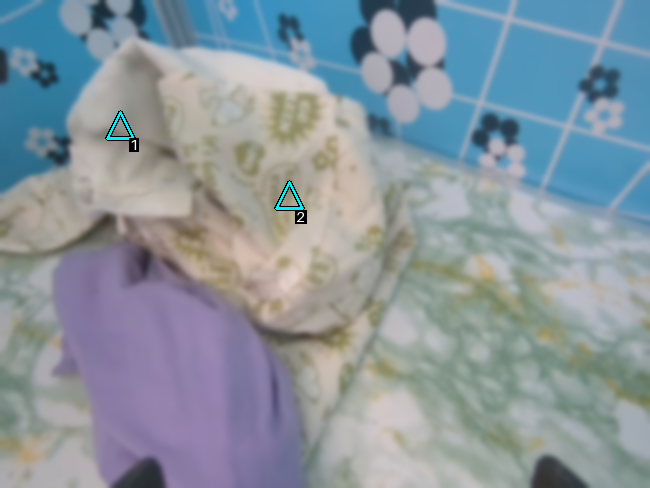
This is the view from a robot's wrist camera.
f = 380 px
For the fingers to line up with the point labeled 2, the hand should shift 46 millimetres left.
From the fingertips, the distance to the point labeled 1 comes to 366 millimetres.
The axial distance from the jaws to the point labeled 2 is 275 millimetres.
